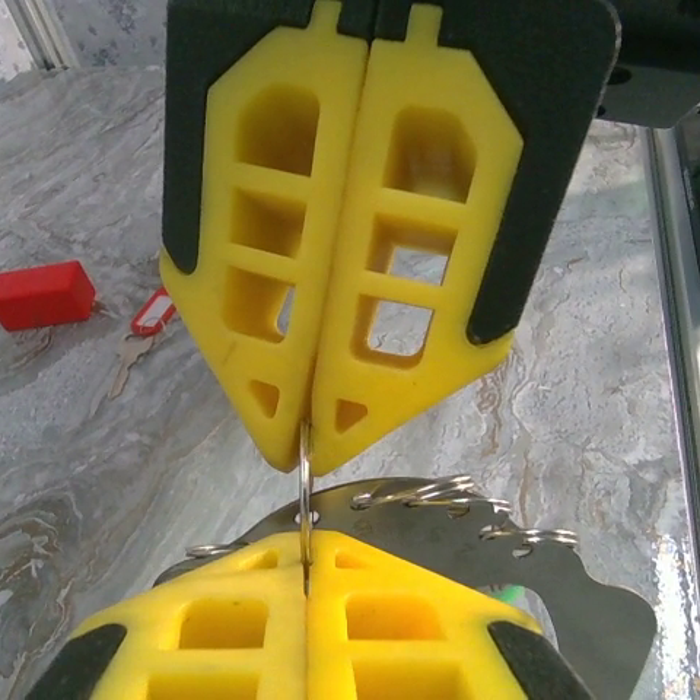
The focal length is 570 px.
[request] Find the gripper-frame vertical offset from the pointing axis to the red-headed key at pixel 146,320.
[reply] Down by 0.070 metres.
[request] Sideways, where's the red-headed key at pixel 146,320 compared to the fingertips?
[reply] Left by 0.101 metres.
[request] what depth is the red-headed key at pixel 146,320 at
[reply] About 0.371 metres.
